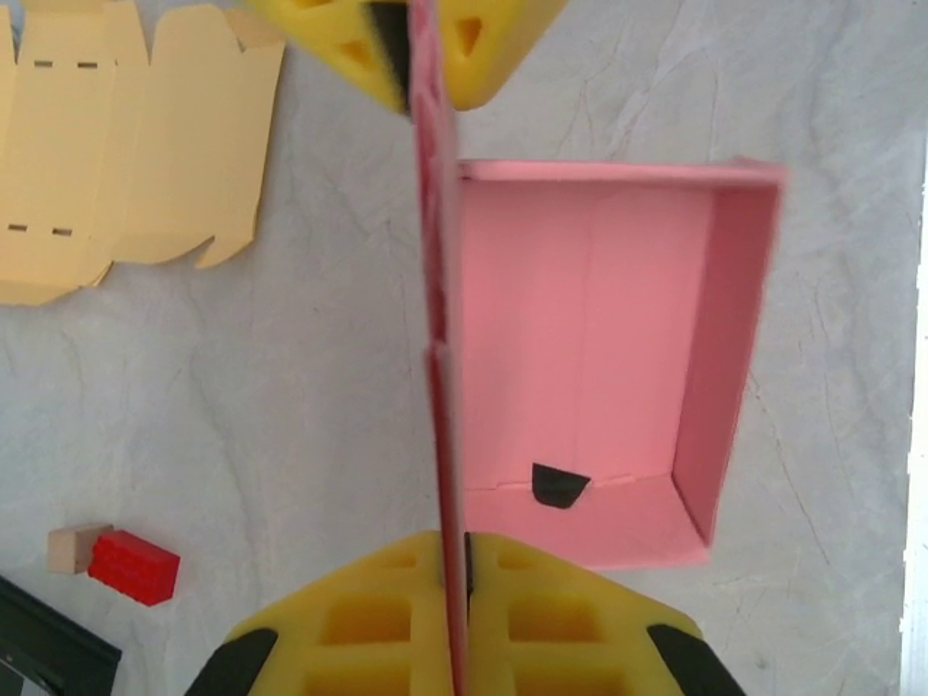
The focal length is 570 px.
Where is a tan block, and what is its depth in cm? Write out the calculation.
Pixel: (73, 543)
Edges: (79, 527), (79, 573)
Size in the image = 573 - 527 = 46 px
True size ≈ 3.3 cm
Distance = focal length · true size / size in the image = 570 · 3.3 / 46 = 40.9 cm
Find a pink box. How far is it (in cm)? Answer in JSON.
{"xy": [606, 282], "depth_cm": 20.3}
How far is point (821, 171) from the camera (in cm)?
27.5
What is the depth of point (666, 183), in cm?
17.8
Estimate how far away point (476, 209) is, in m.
0.18
